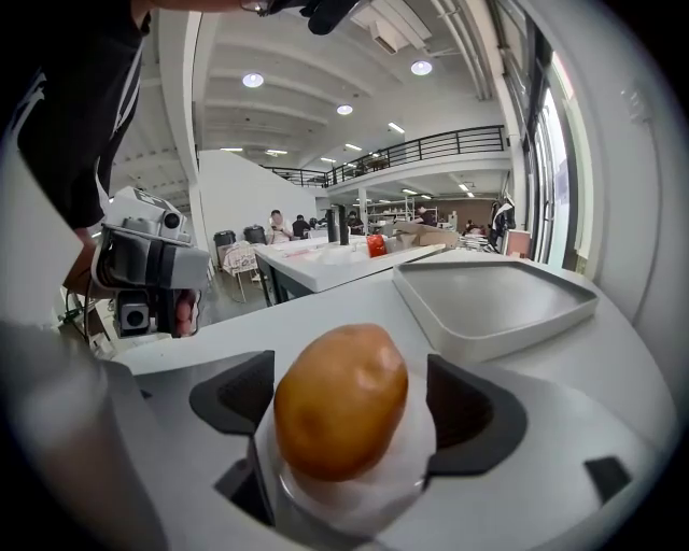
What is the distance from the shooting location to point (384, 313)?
0.244 metres

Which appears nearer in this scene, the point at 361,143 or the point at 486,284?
the point at 486,284

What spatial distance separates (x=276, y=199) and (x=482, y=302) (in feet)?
18.819

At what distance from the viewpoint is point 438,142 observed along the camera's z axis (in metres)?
3.798

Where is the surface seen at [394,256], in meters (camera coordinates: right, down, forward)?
(0.152, -0.054, 0.490)

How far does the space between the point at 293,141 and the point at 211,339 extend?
23.496ft

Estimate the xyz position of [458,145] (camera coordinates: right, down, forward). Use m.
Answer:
(3.339, -3.819, 3.487)

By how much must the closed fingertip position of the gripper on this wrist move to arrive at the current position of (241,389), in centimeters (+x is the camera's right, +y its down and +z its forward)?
(-3.4, -0.8, -5.7)

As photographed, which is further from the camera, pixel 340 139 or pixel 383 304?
pixel 340 139

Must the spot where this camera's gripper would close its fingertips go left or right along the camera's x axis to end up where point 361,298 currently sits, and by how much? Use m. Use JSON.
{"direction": "right", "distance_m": 0.036}

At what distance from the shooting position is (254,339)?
201mm

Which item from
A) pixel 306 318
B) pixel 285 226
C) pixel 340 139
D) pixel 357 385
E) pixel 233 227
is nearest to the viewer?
pixel 357 385

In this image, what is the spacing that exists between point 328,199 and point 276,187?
2.720 m

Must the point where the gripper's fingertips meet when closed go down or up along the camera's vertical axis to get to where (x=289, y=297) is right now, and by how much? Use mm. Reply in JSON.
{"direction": "down", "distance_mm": 50}

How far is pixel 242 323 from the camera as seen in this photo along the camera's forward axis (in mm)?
239

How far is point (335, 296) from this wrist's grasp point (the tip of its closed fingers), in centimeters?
21.1

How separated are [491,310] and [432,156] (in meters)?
6.014

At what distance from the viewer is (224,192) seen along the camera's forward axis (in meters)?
3.548

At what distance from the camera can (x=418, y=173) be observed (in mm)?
4474

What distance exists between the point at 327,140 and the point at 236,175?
342.2 centimetres

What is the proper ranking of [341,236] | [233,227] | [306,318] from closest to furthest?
[306,318] < [341,236] < [233,227]

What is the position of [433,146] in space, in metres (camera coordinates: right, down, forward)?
(2.711, -3.944, 3.898)

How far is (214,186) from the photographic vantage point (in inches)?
130.24

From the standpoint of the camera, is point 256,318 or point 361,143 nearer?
point 256,318

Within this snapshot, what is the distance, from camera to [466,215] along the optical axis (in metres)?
5.372

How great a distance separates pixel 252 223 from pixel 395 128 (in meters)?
5.453

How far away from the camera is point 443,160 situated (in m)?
3.833
